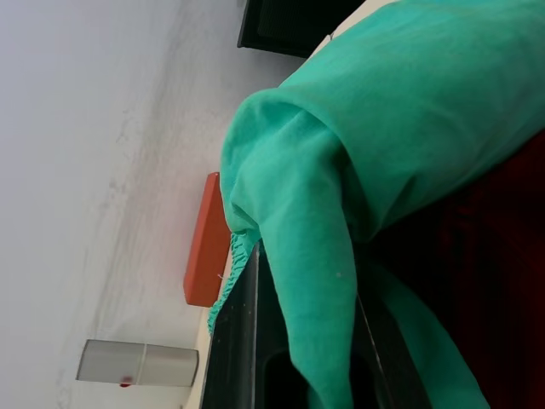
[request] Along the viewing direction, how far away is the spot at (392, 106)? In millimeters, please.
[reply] 69 millimeters
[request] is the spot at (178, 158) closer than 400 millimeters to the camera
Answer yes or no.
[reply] no
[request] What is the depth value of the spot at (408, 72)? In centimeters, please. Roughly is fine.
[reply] 7 centimeters
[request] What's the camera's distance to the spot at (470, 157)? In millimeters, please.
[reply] 76 millimeters
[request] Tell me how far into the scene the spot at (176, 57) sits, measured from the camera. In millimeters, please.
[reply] 771 millimeters
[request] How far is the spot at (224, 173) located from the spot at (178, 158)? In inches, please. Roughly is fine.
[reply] 27 inches
